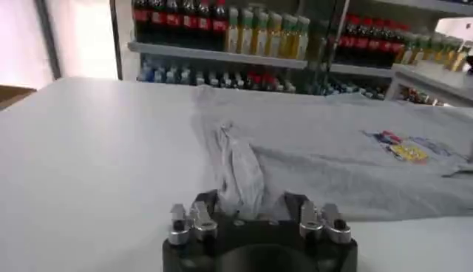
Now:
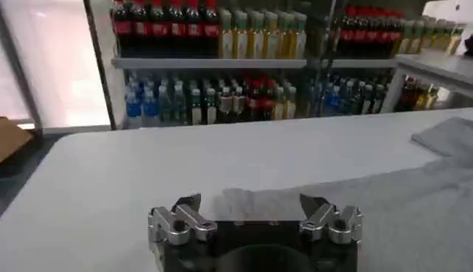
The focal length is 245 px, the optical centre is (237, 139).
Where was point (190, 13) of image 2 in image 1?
[201, 8]
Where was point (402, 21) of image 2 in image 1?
[407, 33]
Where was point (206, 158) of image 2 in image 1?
[166, 101]
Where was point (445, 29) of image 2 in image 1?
[451, 46]
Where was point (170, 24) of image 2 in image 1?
[182, 16]
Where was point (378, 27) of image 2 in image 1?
[381, 37]
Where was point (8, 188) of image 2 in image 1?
hidden
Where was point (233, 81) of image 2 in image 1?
[237, 76]
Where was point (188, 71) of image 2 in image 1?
[196, 62]
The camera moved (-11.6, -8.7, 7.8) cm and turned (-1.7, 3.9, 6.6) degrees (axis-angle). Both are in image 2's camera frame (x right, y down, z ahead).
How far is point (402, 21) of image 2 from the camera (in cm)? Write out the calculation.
Match in image 1: (407, 33)
Lens distortion: small
Corrected for the turn = (407, 33) rotated by (1.7, -3.9, -6.6) degrees = (372, 11)
Shift in x = 372 - 402 = -30 px
Pixels from centre = 372 - 237 = 135 px
Depth = (focal length × move right - pixels from centre × move ahead) / shift = (245 × (-11.6) - 135 × 7.8) / (-30) = (-2842 - 1053) / (-30) = -3895 / (-30) = 129.8 cm
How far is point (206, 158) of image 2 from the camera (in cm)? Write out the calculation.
Match in image 1: (166, 101)
Lens distortion: small
Corrected for the turn = (166, 101) rotated by (1.7, -3.9, -6.6) degrees = (143, 102)
Shift in x = 143 - 206 = -63 px
Pixels from centre = 143 - 237 = -94 px
Depth = (focal length × move right - pixels from centre × move ahead) / shift = (245 × (-11.6) - (-94) × 7.8) / (-63) = (-2842 - (-733.2)) / (-63) = -2108.8 / (-63) = 33.5 cm
